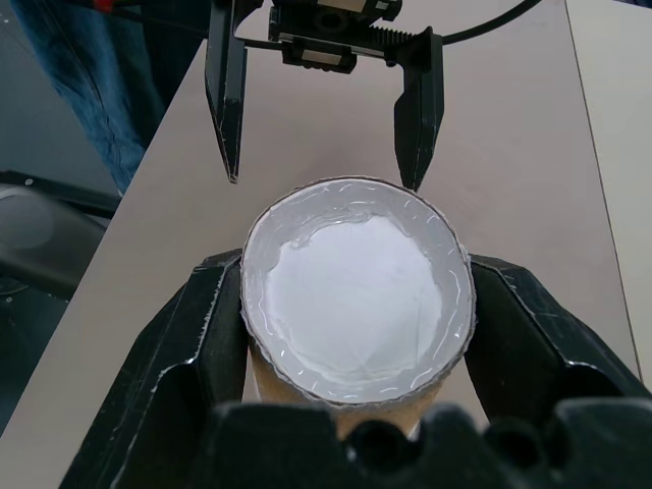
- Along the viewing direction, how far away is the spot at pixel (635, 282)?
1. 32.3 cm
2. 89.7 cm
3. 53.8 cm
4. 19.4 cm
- 1. 32.3 cm
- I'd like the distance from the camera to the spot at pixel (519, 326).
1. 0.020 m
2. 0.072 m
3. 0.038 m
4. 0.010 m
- 2. 0.072 m
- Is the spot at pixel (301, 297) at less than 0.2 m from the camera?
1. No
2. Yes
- 2. Yes
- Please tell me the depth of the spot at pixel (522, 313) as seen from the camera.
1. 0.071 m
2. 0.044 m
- 1. 0.071 m
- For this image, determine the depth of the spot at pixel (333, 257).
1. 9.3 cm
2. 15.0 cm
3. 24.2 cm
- 1. 9.3 cm
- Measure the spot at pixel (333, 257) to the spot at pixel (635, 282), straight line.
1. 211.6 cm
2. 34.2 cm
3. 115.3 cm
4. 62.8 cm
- 2. 34.2 cm
